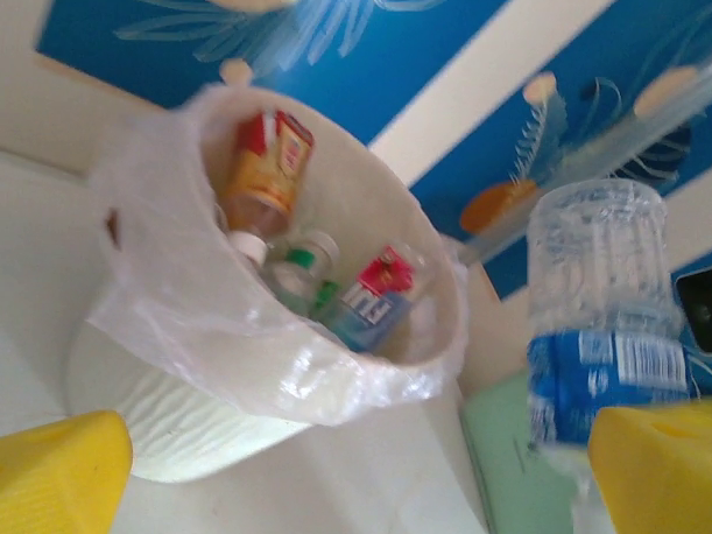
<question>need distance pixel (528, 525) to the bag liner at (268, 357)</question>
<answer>Around 607 mm.</answer>
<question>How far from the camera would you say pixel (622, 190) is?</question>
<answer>Around 208 mm.</answer>
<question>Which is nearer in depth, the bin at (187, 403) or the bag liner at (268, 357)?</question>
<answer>The bag liner.</answer>
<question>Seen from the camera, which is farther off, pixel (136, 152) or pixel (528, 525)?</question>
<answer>Pixel (528, 525).</answer>
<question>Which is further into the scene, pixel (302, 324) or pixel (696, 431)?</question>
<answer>Pixel (302, 324).</answer>
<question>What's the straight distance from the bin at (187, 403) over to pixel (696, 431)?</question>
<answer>Around 308 mm.</answer>
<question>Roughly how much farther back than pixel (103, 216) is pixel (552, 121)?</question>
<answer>Around 479 mm.</answer>
